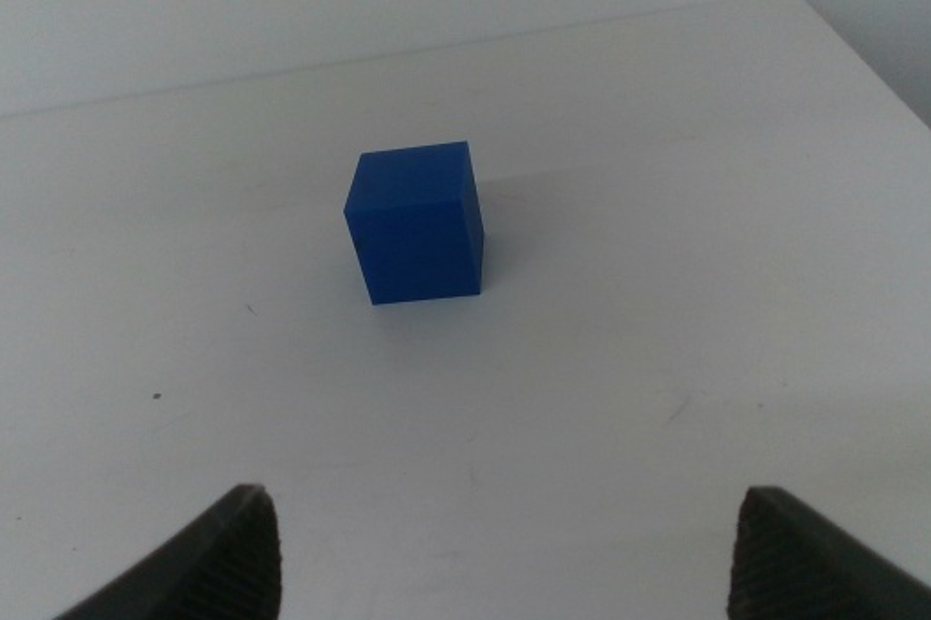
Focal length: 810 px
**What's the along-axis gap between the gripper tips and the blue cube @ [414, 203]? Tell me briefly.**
The gripper's remaining advance to be level with the blue cube @ [414, 203] is 22.9 cm.

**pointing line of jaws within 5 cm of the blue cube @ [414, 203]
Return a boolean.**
true

